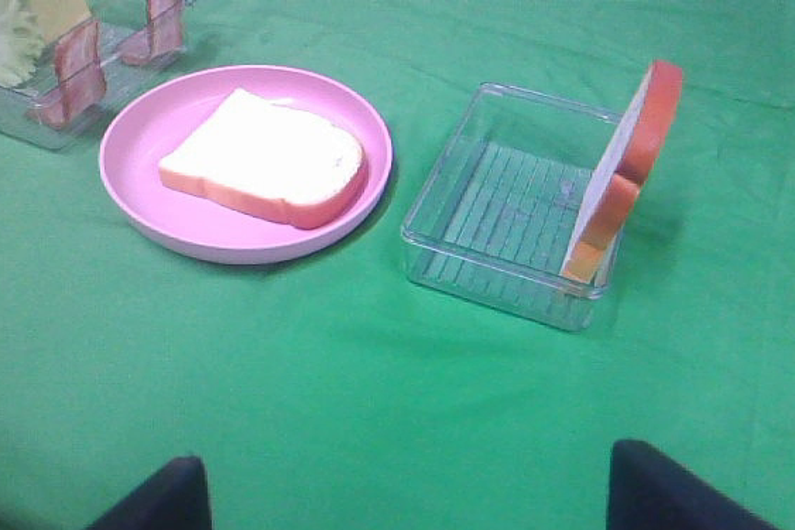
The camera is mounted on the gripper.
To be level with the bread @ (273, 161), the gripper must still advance 40.8 centimetres.
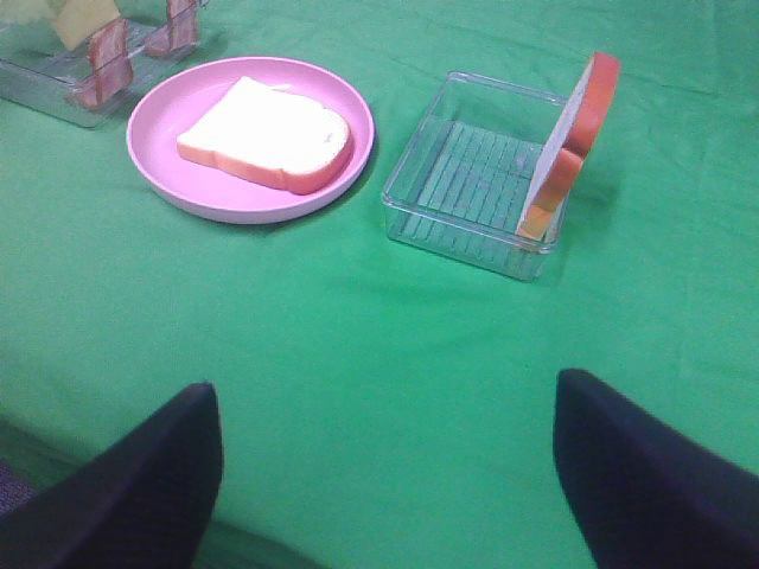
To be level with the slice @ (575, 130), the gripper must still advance 29.6 centimetres.
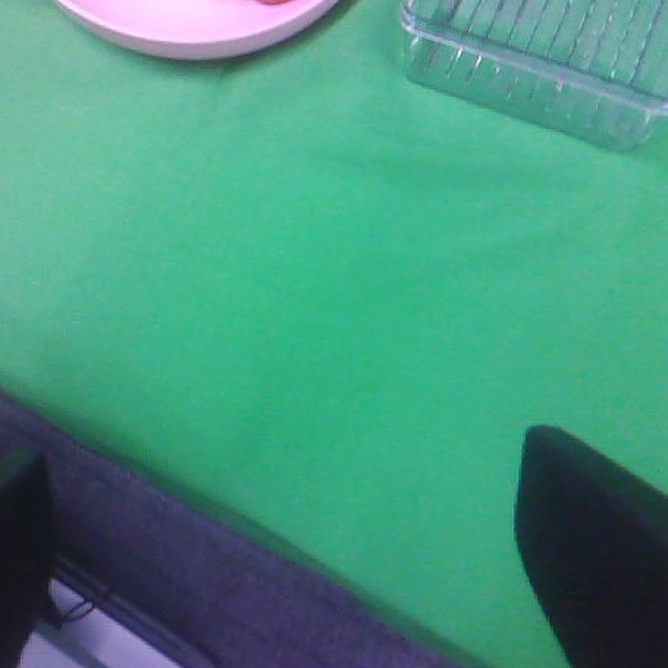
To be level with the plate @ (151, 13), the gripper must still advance 33.4 centimetres.
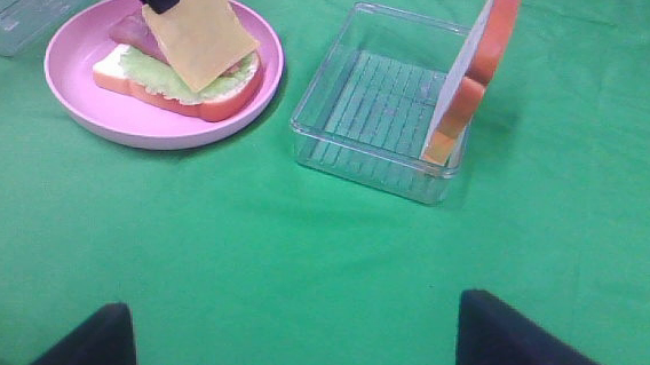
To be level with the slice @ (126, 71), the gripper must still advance 40.1 centimetres.
